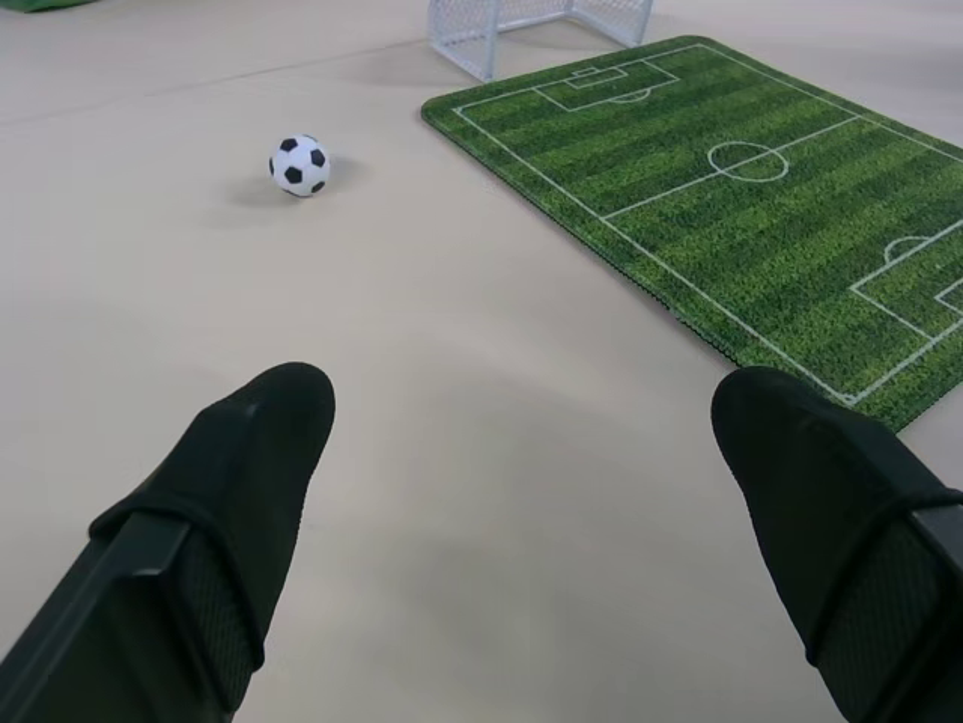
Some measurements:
| the soccer ball - width | 22 millimetres |
| the soccer ball z-depth | 233 millimetres |
